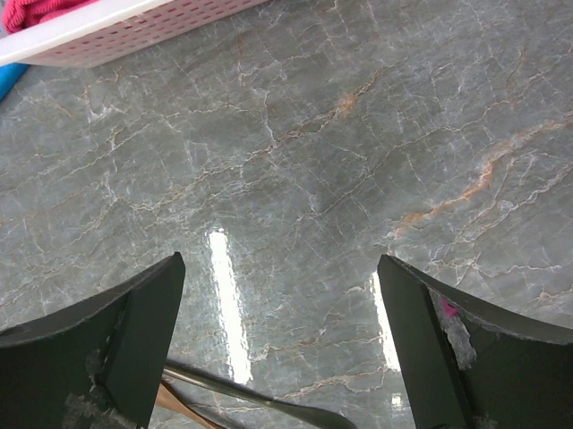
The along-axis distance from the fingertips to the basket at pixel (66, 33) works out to 11.1 cm.
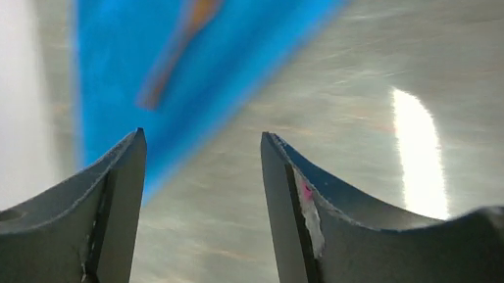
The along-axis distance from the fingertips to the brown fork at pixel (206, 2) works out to 17.8 cm.
